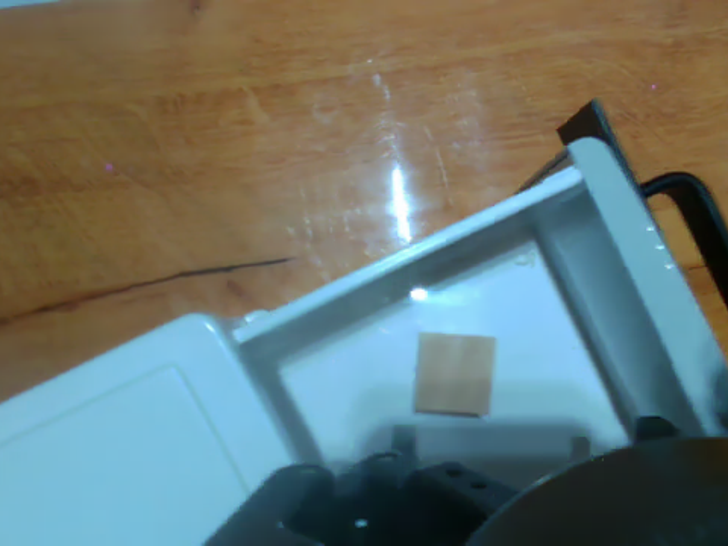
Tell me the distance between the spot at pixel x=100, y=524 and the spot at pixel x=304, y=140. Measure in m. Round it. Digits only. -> 0.26
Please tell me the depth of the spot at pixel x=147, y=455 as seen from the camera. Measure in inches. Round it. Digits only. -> 9
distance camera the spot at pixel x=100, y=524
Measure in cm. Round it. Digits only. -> 23
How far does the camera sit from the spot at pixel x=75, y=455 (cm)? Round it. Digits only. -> 23
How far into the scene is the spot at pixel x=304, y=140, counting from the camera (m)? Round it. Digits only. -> 0.43
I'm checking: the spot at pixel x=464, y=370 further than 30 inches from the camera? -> no
